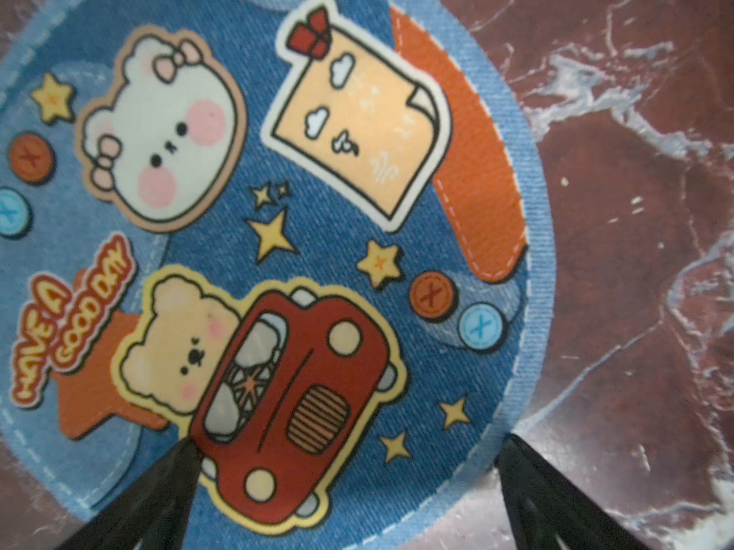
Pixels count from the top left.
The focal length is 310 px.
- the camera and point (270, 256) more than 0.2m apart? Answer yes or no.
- no
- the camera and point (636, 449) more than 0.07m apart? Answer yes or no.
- yes
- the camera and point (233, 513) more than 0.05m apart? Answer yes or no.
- yes
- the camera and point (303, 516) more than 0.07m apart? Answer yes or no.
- yes
